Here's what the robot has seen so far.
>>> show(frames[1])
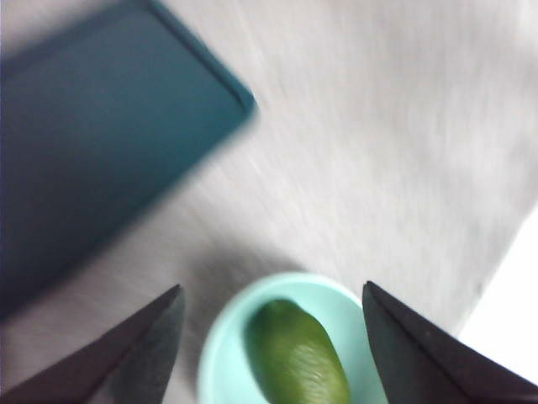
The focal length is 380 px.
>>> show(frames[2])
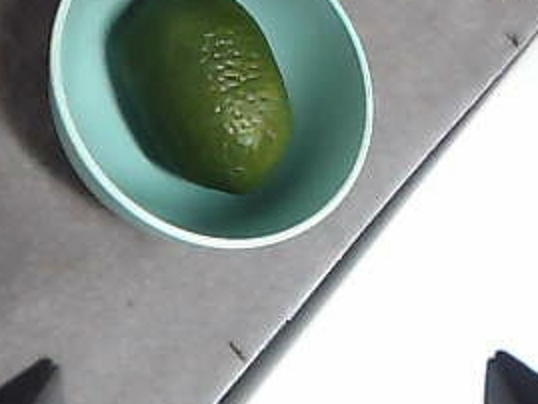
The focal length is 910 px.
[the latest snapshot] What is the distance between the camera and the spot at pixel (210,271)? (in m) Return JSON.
{"value_m": 0.357}
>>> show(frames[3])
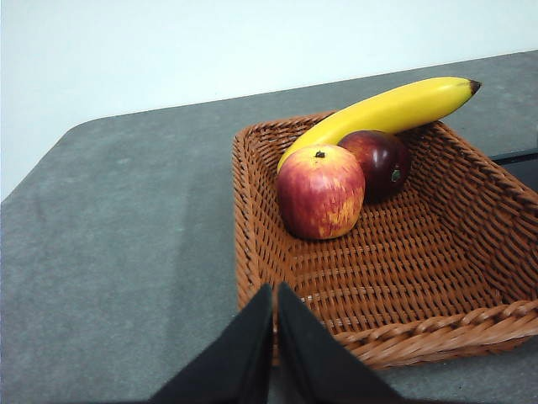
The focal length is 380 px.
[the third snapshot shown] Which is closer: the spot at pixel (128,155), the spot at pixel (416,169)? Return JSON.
{"value": "spot at pixel (416,169)"}
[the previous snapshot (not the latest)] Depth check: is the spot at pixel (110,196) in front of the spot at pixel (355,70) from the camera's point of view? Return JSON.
{"value": true}
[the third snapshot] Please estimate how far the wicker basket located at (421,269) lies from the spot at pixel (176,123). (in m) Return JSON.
{"value_m": 0.467}
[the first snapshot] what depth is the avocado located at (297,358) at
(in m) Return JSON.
{"value_m": 0.228}
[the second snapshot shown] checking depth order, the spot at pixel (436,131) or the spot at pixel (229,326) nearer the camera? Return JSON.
{"value": "spot at pixel (229,326)"}
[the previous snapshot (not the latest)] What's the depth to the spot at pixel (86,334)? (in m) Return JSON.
{"value_m": 0.330}
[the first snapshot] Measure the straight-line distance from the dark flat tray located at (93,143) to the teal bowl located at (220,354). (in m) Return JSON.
{"value_m": 0.178}
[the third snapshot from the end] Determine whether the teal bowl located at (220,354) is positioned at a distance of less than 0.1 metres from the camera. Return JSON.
{"value": false}
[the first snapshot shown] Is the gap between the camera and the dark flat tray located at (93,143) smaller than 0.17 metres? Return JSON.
{"value": false}
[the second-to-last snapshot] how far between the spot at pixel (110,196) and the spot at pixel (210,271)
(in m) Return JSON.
{"value_m": 0.072}
